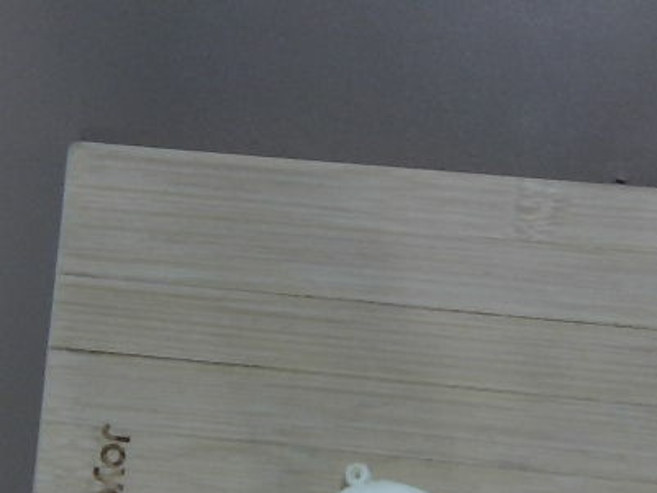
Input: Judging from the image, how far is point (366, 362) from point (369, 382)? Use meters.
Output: About 0.006 meters.
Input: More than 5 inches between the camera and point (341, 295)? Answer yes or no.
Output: Yes
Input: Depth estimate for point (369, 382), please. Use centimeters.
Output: The depth is 22.1 centimeters.
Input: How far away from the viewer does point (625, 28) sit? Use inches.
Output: It's about 9.4 inches away.
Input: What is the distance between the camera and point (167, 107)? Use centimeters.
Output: 25.3 centimeters, roughly.
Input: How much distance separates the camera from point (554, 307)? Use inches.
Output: Its depth is about 8.6 inches.
